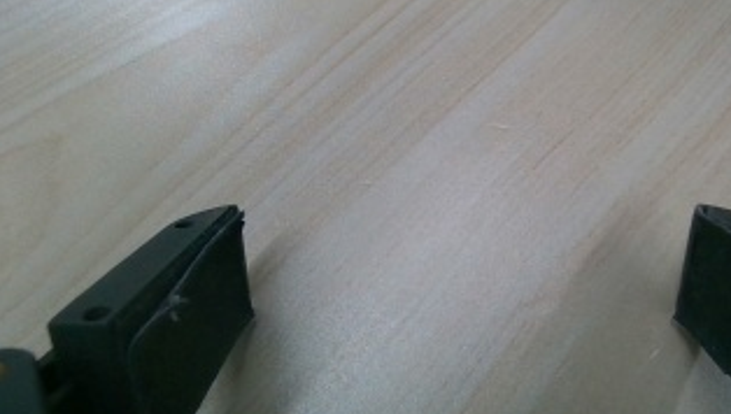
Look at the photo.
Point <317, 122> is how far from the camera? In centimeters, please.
Looks like 12.6 cm.
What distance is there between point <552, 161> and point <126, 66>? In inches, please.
It's about 4.5 in.
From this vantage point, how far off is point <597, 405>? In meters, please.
Roughly 0.090 m from the viewpoint.
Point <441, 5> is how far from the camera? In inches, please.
It's roughly 5.5 in from the lens.
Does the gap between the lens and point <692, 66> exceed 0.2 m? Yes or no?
no
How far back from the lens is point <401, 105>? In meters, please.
Roughly 0.125 m.
